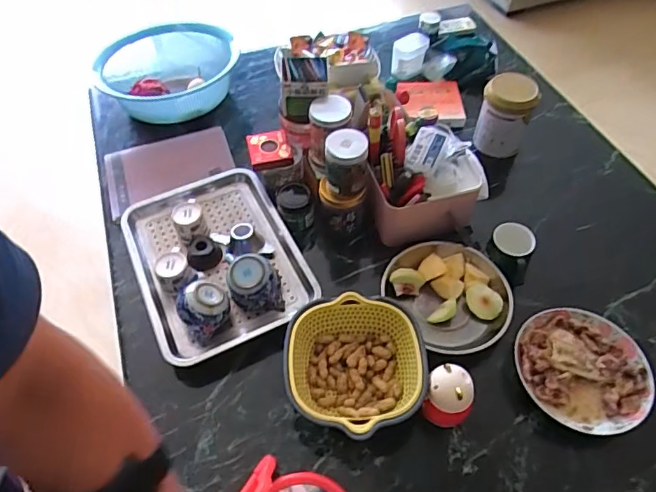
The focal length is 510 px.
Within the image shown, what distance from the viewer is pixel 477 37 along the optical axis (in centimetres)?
122.0

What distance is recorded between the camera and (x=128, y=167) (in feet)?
3.627

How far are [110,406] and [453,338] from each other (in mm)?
602

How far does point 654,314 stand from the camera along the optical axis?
0.858 metres

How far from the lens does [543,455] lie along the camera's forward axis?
725 millimetres

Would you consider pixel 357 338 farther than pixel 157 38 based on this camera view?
No

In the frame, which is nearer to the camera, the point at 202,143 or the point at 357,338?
the point at 357,338

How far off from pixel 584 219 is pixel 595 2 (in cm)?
163.3

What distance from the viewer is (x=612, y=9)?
6.836 feet

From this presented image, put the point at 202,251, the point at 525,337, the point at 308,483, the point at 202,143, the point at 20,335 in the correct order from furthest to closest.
the point at 202,143 > the point at 202,251 > the point at 525,337 > the point at 308,483 > the point at 20,335

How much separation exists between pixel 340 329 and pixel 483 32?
0.881 m

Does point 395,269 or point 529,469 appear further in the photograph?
point 395,269

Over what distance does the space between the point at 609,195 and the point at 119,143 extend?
103.1 cm

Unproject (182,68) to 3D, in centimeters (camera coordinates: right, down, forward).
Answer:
(-36.3, -44.2, 125.2)

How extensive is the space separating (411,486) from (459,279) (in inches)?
13.34

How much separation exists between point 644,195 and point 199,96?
0.924 metres

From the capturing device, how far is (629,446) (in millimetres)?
726

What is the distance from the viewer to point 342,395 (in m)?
0.765

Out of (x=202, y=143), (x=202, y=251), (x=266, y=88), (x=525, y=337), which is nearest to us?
(x=525, y=337)

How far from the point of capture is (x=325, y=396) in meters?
0.765

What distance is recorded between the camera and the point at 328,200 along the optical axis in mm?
898

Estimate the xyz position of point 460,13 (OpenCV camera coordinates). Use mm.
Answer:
(370, -652, 1407)

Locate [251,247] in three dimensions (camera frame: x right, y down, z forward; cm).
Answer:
(-13.3, 0.3, 87.8)
